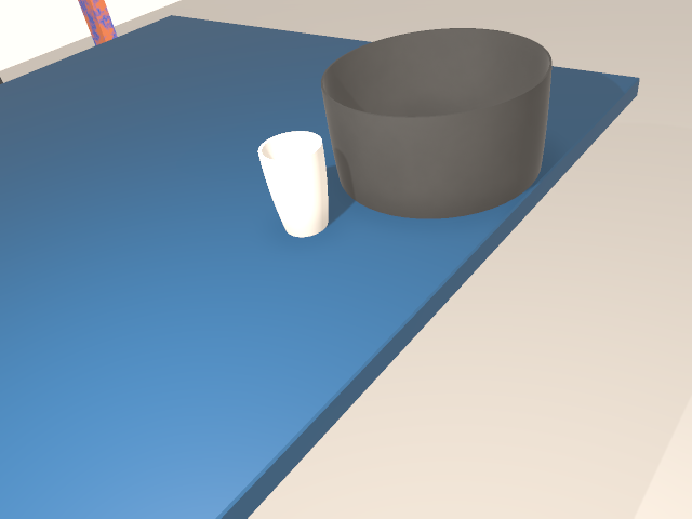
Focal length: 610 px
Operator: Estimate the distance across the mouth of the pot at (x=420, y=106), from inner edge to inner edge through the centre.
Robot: 25.5 cm
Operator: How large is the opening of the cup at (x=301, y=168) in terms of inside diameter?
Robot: 6.1 cm
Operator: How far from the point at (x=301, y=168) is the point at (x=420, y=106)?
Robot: 30.7 cm
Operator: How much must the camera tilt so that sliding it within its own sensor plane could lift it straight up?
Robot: 37 degrees
